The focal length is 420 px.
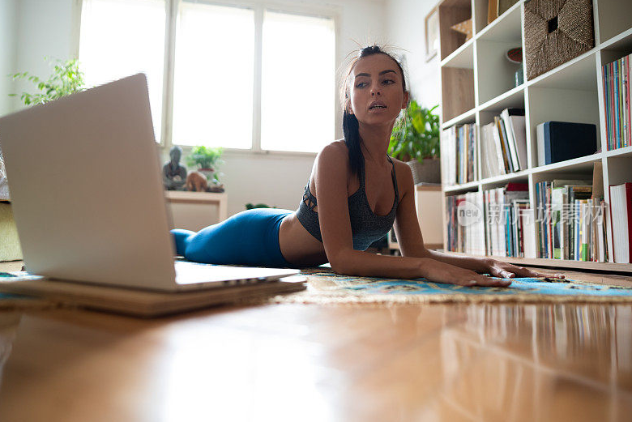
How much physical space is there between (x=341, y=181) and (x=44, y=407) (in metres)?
1.03

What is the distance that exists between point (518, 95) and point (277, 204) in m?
2.58

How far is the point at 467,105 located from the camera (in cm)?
297

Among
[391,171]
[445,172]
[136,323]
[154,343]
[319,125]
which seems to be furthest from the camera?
[319,125]

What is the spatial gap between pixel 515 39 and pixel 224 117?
2.75m

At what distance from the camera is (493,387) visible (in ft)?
1.04

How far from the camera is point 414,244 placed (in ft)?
5.00

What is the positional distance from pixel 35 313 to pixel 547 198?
2.05m

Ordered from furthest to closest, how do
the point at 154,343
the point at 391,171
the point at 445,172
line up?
1. the point at 445,172
2. the point at 391,171
3. the point at 154,343

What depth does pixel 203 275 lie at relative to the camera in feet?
2.50

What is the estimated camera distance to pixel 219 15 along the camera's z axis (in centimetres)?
434

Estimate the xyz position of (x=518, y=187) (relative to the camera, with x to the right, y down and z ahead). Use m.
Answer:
(1.08, -0.13, 2.26)

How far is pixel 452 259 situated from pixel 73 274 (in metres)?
1.03

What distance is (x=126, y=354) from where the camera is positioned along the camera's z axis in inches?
16.1

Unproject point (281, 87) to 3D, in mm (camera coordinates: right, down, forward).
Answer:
(-362, -1293, 4445)

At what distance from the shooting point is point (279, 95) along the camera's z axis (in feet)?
14.6

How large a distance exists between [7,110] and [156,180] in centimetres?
428

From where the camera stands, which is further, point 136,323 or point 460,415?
point 136,323

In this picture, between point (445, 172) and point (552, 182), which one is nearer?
point (552, 182)

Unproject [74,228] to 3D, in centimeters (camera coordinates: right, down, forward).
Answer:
(-40, 3, 70)

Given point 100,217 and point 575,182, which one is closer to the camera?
point 100,217

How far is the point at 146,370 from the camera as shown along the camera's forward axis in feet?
1.18

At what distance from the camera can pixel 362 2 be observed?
4.69 meters
